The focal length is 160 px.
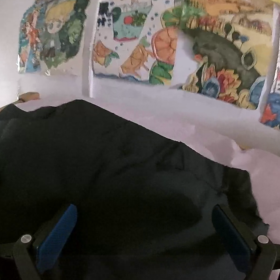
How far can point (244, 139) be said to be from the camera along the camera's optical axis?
41.9 cm

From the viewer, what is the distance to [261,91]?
1.143ft

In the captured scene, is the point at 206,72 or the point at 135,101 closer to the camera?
the point at 206,72

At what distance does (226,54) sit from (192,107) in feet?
0.614

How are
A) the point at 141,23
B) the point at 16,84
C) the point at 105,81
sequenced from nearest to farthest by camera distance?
the point at 141,23, the point at 105,81, the point at 16,84

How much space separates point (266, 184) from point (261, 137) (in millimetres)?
227

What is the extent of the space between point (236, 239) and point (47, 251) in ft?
0.325

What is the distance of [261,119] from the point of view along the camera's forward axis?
14.82 inches

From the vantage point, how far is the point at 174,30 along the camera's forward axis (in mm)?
374

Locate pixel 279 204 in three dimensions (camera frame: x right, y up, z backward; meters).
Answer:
(0.232, -0.100, -0.183)

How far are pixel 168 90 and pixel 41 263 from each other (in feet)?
1.541

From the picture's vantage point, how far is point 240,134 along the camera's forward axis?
0.420 meters

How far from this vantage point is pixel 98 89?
1.761 feet

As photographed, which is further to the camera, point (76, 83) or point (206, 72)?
point (76, 83)

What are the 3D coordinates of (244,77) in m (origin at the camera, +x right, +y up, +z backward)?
(0.277, 0.177, -0.355)

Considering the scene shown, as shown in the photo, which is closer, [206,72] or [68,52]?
[206,72]

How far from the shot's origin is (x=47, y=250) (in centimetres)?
5.8

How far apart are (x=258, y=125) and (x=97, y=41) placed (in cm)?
55.7

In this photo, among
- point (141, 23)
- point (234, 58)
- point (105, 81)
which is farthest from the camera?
point (105, 81)

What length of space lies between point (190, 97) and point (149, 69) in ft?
0.463

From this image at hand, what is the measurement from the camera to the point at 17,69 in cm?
66.3

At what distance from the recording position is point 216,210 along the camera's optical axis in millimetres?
95

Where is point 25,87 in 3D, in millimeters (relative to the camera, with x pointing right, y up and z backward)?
(-601, 291, -683)
